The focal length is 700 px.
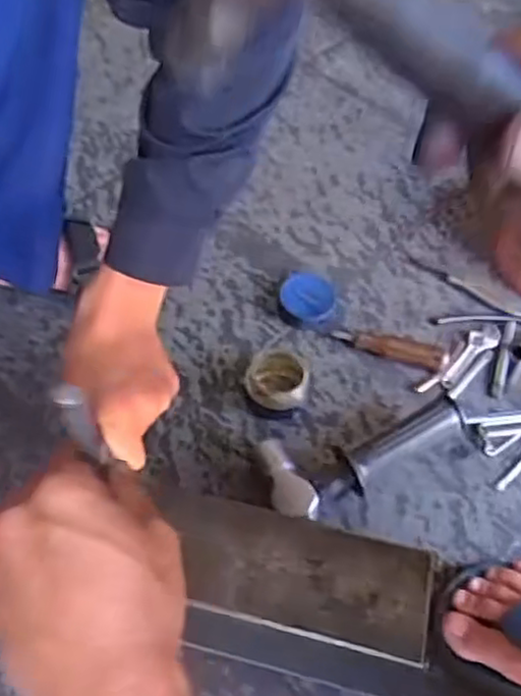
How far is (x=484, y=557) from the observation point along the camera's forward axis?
61.3 centimetres

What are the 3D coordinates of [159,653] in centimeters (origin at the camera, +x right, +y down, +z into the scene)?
(-4.0, 12.0, 26.6)

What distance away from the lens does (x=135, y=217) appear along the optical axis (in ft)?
1.52

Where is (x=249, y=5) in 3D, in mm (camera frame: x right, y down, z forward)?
(-3, -94, 200)

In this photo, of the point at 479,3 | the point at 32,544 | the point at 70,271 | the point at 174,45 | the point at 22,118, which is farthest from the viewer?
the point at 479,3

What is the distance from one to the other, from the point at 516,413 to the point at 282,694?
348mm

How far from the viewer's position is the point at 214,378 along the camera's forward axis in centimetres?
68.9

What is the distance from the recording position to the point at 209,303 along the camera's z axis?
2.432 ft

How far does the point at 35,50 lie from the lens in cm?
45.0

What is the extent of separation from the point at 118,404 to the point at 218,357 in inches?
9.83

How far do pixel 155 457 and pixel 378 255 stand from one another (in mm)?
349

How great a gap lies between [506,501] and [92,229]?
1.598 ft

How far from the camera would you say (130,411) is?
0.47m

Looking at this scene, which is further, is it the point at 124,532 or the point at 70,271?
the point at 70,271

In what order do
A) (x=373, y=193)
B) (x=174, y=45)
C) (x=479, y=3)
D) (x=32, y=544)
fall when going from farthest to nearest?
(x=479, y=3) > (x=373, y=193) > (x=174, y=45) > (x=32, y=544)

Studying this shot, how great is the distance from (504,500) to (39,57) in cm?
52.5

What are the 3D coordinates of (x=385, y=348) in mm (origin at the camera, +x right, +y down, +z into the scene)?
(125, 1, 713)

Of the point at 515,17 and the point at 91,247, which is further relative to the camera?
the point at 515,17

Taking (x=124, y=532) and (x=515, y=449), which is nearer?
(x=124, y=532)

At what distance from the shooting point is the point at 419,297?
0.77 m

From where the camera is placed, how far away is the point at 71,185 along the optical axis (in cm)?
81.5

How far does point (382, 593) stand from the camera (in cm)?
44.5

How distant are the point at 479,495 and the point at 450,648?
0.487 feet
